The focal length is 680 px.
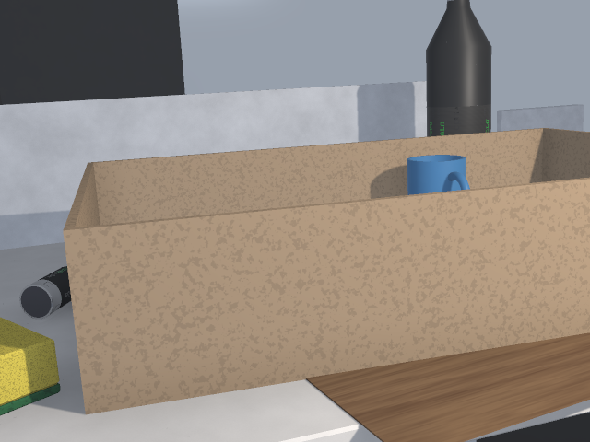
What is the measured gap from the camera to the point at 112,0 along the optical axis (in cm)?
241.1

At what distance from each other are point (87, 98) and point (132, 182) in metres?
1.776

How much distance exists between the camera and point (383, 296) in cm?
47.0

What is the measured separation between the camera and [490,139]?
0.906 metres

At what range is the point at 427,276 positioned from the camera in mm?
476

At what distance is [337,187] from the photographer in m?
0.865

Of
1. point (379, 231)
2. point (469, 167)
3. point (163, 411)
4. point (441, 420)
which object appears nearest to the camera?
point (441, 420)

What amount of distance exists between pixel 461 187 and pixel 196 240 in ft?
1.384

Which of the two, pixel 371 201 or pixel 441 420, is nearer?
pixel 441 420

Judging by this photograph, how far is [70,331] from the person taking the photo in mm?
586

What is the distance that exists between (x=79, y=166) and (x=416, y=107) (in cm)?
54.5

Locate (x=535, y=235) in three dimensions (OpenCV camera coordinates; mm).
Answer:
(173, 10, 492)

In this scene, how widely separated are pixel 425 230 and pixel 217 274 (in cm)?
14.6

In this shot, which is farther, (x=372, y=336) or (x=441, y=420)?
(x=372, y=336)

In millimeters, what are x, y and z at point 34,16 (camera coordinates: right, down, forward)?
(-892, -703, 2339)

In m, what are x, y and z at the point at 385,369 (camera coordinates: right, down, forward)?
(0.063, 0.103, 0.474)

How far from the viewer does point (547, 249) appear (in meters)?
0.497

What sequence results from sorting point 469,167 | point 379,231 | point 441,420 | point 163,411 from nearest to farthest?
1. point 441,420
2. point 163,411
3. point 379,231
4. point 469,167

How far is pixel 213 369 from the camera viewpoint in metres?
0.449

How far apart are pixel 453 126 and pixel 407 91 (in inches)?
8.78

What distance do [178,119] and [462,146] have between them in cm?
41.3

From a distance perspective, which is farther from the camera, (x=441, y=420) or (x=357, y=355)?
(x=357, y=355)

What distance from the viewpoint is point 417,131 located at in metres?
1.144
